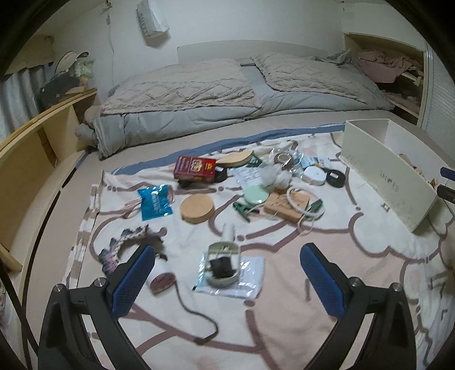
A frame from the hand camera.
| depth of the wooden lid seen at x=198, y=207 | 12.9 inches. |
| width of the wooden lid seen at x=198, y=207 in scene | 2.5 inches. |
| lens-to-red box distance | 14.5 inches. |
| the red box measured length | 3.5 inches. |
